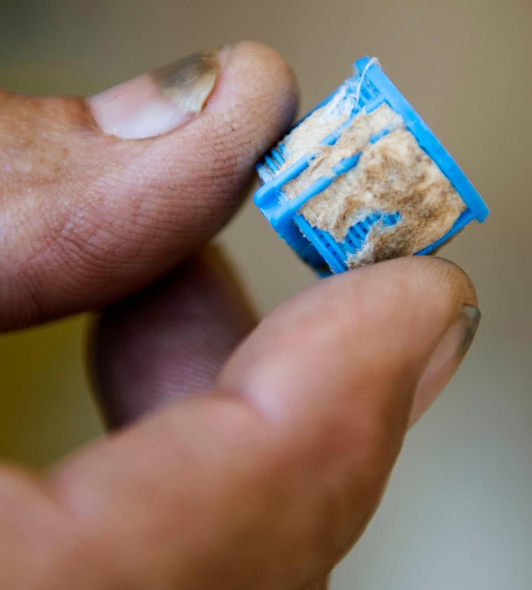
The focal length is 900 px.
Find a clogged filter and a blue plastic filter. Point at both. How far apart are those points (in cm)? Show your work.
Clogged filter: at (364, 179), depth ≈ 10.1 cm
Blue plastic filter: at (354, 239), depth ≈ 10.4 cm
Gap across the image ≈ 0.7 cm
Depth gap = 10.4 − 10.1 = 0.3 cm
Total distance = √(gap across the image² + depth gap²) = √(0.7² + 0.3²) = 0.8 cm
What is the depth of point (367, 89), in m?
0.101
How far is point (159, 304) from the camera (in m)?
0.155
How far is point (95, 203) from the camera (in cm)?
11.7
